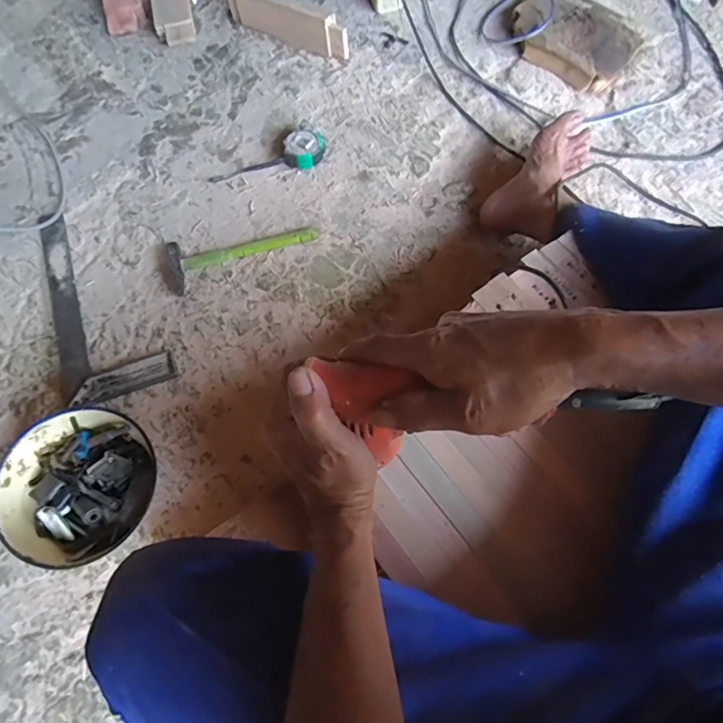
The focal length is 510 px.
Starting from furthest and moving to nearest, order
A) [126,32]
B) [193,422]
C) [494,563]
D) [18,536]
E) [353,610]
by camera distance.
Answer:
[126,32]
[193,422]
[18,536]
[494,563]
[353,610]

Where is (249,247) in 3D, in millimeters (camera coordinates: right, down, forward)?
(-180, -183, 812)

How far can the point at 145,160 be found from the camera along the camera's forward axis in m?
0.883

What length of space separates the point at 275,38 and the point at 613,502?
1.004 metres

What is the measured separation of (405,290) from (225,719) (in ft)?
1.956

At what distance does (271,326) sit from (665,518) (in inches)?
21.69

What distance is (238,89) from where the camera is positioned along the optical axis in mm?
943

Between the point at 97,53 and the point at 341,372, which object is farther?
the point at 97,53

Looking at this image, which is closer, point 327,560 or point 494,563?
point 327,560

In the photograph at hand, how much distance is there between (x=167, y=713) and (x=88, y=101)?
3.346 ft

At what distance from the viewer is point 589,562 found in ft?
1.689

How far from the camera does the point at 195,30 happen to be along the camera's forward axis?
1012 mm

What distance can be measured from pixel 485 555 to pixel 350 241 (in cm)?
51.5

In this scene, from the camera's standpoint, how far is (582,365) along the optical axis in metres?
0.264

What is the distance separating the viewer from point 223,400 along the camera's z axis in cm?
72.9

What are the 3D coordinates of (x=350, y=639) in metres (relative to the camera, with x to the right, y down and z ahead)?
(-0.006, 0.164, 0.298)

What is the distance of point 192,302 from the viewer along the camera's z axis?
2.583ft

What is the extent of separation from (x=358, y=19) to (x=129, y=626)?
3.573 feet

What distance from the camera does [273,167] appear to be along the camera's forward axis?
34.25 inches

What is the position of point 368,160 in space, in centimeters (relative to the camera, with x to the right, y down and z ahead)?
(1.2, -34.8, 87.5)

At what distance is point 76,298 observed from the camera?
78.1cm

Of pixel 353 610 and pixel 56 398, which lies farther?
pixel 56 398

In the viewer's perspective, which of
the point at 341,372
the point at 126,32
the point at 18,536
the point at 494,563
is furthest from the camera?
the point at 126,32
